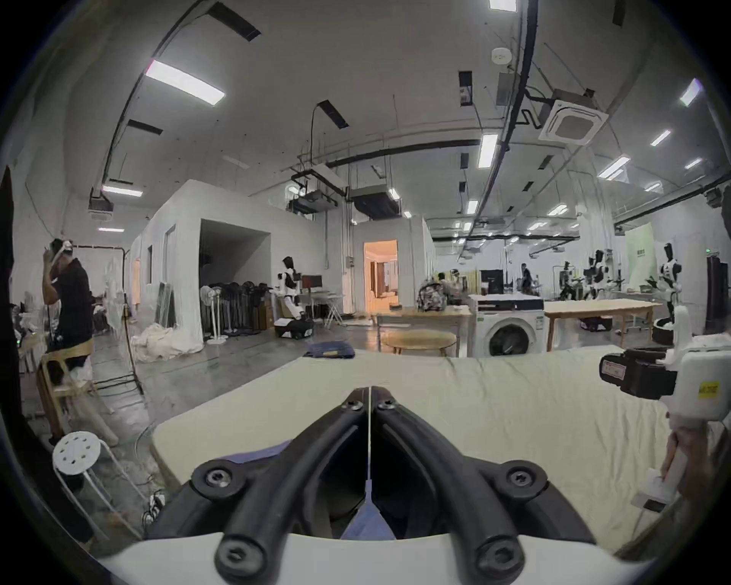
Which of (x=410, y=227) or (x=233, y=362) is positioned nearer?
(x=233, y=362)

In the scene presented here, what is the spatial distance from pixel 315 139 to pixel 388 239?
154.02 inches

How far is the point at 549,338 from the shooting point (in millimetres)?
1372

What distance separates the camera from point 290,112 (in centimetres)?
390.3

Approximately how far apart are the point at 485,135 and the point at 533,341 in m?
3.371

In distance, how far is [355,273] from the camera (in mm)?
7148

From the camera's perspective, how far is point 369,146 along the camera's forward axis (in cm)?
553.9

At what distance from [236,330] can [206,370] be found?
7.565 ft

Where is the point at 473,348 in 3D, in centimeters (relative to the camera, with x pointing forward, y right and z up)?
(158.1, 86.4, -44.8)

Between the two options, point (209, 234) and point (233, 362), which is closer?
point (233, 362)

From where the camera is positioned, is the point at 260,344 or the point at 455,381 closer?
the point at 455,381

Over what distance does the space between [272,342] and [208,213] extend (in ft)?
9.305

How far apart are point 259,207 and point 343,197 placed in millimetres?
2580

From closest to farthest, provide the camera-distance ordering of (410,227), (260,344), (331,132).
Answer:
(260,344) < (331,132) < (410,227)

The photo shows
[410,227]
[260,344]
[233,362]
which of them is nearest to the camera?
[233,362]

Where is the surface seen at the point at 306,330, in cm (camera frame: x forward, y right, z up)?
(389.5, -110.8, -69.8)

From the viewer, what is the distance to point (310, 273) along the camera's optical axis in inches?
247.04

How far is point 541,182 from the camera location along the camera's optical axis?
631.1 cm

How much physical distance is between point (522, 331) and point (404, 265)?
5355 mm

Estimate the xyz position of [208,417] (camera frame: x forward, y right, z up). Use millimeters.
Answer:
(499, -502, -398)

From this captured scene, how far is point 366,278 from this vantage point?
282.54 inches

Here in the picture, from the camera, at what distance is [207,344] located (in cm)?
330.0

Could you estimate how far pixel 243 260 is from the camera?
5.289 meters
